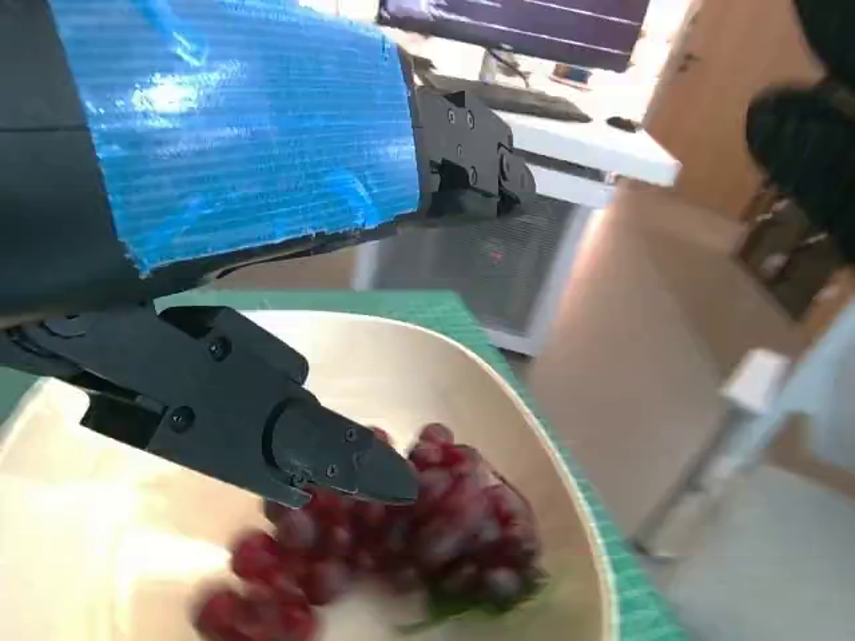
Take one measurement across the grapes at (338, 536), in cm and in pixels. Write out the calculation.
True size ≈ 13.1 cm
Opposite edges: (231, 554), (530, 506)
Size in the image = √((530 − 231)² + (554 − 506)²) = 303 px
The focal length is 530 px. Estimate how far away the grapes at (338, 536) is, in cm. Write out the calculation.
Distance = focal length × true size / size in the image = 530 × 13.1 / 303 = 22.9 cm
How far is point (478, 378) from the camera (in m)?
0.30
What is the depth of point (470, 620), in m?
0.22
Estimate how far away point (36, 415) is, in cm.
20.3
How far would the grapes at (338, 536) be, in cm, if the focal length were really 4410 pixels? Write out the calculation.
Distance = focal length × true size / size in the image = 4410 × 13.1 / 303 = 190.7 cm
